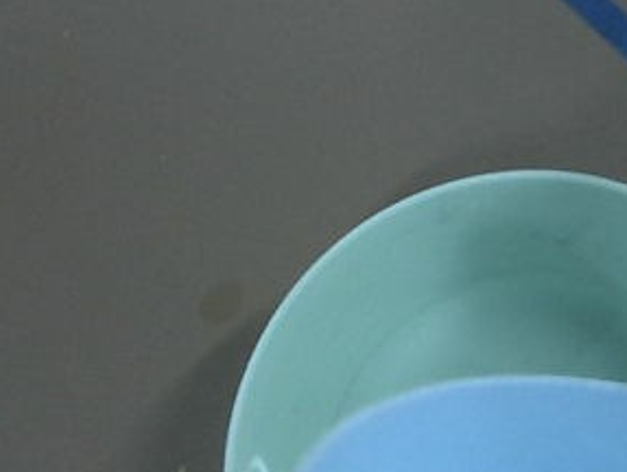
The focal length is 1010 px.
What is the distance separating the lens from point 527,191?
21.5 centimetres

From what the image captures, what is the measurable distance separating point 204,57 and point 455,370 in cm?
11.8

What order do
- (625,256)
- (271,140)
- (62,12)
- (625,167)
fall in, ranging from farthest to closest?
(62,12) → (271,140) → (625,167) → (625,256)

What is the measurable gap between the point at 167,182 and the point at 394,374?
86mm

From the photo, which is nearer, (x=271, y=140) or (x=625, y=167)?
(x=625, y=167)

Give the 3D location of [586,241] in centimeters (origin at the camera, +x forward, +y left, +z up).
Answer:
(22.2, -6.1, -0.1)

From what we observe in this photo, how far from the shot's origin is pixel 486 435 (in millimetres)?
151

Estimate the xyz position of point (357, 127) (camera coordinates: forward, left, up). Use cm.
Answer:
(27.7, -1.2, 3.0)

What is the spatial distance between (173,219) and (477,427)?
146mm

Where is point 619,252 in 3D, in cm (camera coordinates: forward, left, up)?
(21.9, -6.8, -0.4)

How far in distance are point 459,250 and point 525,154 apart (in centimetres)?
4.9

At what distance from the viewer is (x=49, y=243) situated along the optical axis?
284mm

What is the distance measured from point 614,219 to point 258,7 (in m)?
0.13

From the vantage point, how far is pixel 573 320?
0.24 m

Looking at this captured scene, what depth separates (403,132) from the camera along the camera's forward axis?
0.27m

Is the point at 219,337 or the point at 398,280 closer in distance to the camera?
the point at 398,280

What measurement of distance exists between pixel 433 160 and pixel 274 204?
1.74 inches

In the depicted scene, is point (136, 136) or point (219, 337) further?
point (136, 136)

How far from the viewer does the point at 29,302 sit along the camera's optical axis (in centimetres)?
27.8

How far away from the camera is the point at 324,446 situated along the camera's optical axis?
0.14 meters

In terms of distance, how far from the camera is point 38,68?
0.999 ft

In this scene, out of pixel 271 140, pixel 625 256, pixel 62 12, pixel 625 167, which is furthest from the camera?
pixel 62 12

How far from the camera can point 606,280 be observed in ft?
0.74
